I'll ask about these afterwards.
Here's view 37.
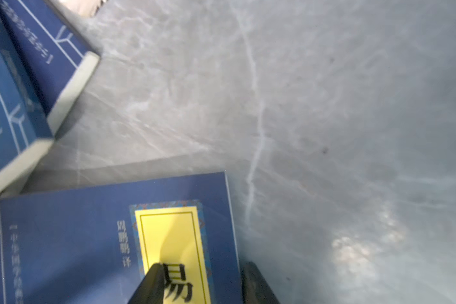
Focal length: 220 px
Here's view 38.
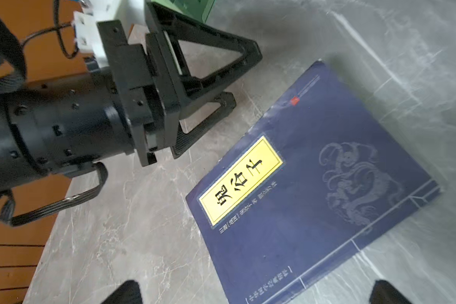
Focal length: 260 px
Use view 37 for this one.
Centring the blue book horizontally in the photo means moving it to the right.
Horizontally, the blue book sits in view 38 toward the right.
